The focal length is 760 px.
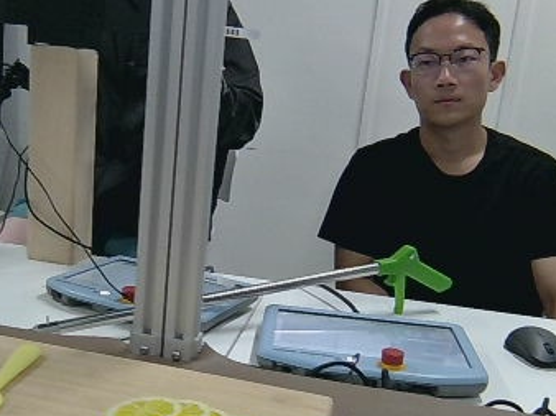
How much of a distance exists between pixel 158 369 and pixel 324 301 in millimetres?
658

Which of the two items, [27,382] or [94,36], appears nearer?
[27,382]

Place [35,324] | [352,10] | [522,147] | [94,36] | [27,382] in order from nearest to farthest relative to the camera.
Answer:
[27,382] → [35,324] → [94,36] → [522,147] → [352,10]

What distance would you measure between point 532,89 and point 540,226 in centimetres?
106.0

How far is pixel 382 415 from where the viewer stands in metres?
0.670

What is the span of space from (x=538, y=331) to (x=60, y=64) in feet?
2.991

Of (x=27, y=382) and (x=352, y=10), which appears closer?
(x=27, y=382)

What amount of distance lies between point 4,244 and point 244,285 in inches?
21.58

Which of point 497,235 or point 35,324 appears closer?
point 35,324

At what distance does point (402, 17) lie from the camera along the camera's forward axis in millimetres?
2527

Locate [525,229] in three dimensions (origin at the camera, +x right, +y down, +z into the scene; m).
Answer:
(0.494, 0.046, 1.589)

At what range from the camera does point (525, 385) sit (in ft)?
3.469

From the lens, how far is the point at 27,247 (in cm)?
148.4

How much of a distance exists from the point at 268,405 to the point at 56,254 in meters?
0.885

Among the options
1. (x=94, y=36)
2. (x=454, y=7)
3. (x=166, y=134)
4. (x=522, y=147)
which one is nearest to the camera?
(x=166, y=134)

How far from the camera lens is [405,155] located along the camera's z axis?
1.655 m

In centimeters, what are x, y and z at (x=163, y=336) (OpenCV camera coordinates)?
(-10.9, 12.3, 71.7)

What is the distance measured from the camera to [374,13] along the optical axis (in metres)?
2.536

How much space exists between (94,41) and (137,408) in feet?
2.975

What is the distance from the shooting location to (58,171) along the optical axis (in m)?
1.382

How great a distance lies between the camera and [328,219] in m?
1.707

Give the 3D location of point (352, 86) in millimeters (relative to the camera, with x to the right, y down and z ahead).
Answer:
(241, -396, 2579)

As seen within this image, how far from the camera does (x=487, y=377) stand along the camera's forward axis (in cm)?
98.8
